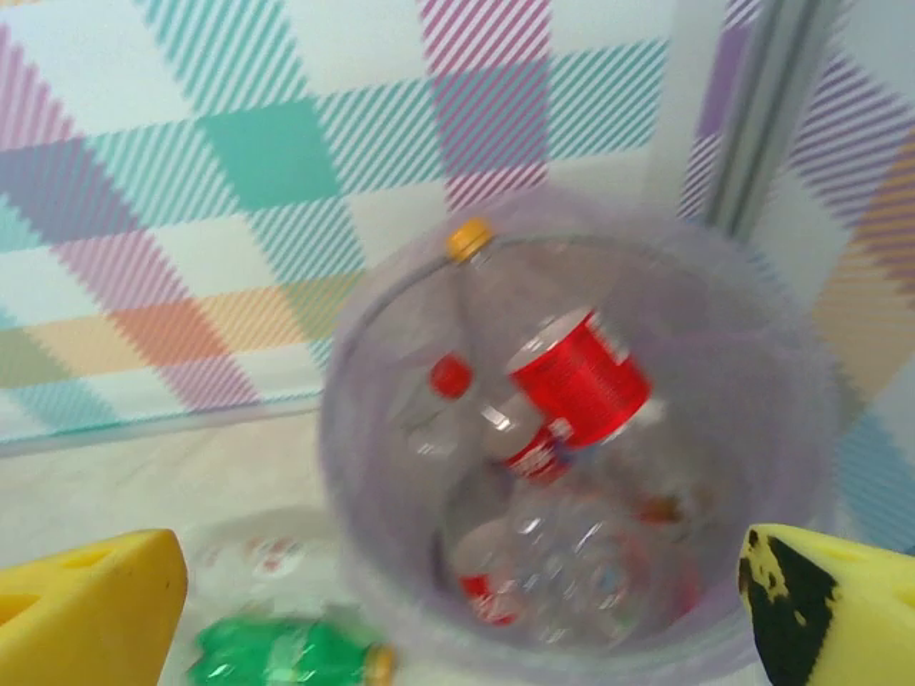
wrist-cam vertical offset from the gripper's centerline to the green bottle: 34.3 cm down
gripper lateral delta to the green bottle: 16.3 cm left
the green bottle approach depth from fingertips: 22.2 cm
